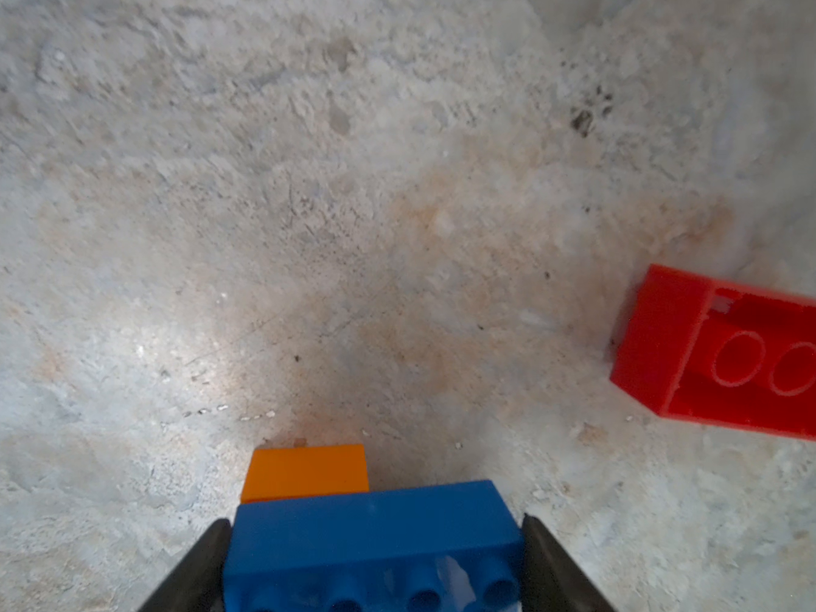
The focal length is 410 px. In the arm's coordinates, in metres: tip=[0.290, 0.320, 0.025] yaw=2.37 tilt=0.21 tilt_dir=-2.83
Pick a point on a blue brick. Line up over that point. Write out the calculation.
Blue brick: pixel (370, 567)
Going straight down, the gripper lands at: (371, 535)
Gap right in the picture ≈ -0.001 m
Gap up in the picture ≈ 0.007 m (measured in the arm's xy plane; from this camera angle, the point appears below the landing spot)
Picture right, in the arm's axes = (cos(yaw), sin(yaw)) = (cos(2.37), sin(2.37)) = (-0.717, 0.697)
Picture up, in the arm's axes = (-sin(yaw), cos(yaw)) = (-0.697, -0.717)
Move = gap right × picture right + gap up × picture up = -0.001 × (-0.717, 0.697) + 0.007 × (-0.697, -0.717) = (-0.004, -0.006) m
New position = tip + move = (0.290, 0.320) + (-0.004, -0.006) = (0.286, 0.314) m
Length of the move = √((-0.004)² + (-0.006)²) = 0.007 m
Lined up before the move (within 0.02 m)? 0.007 < 0.02, so yes
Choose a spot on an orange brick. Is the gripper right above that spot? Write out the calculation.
Orange brick: pixel (304, 473)
Going straight down, the gripper lands at: (371, 535)
Gap right in the picture ≈ -0.015 m
Gap up in the picture ≈ 0.010 m
Picture right, in the arm's axes = (cos(yaw), sin(yaw)) = (cos(2.37), sin(2.37)) = (-0.717, 0.697)
Picture up, in the arm's axes = (-sin(yaw), cos(yaw)) = (-0.697, -0.717)
Move = gap right × picture right + gap up × picture up = -0.015 × (-0.717, 0.697) + 0.010 × (-0.697, -0.717) = (0.004, -0.018) m
New position = tip + move = (0.290, 0.320) + (0.004, -0.018) = (0.294, 0.302) m
Length of the move = √(0.004² + (-0.018)²) = 0.018 m
Lined up (within 0.02 m)? 0.018 < 0.02, so yes
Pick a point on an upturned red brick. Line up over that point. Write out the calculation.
Upturned red brick: pixel (744, 352)
Going straight down, the gripper lands at: (371, 535)
Gap right in the picture ≈ 0.078 m
Gap up in the picture ≈ 0.042 m
Picture right, in the arm's axes = (cos(yaw), sin(yaw)) = (cos(2.37), sin(2.37)) = (-0.717, 0.697)
Picture up, in the arm's axes = (-sin(yaw), cos(yaw)) = (-0.697, -0.717)
Move = gap right × picture right + gap up × picture up = 0.078 × (-0.717, 0.697) + 0.042 × (-0.697, -0.717) = (-0.085, 0.024) m
New position = tip + move = (0.290, 0.320) + (-0.085, 0.024) = (0.205, 0.344) m
Length of the move = √((-0.085)² + 0.024²) = 0.088 m
Lined up before the move (within 0.02 m)? 0.088 ≥ 0.02, so no
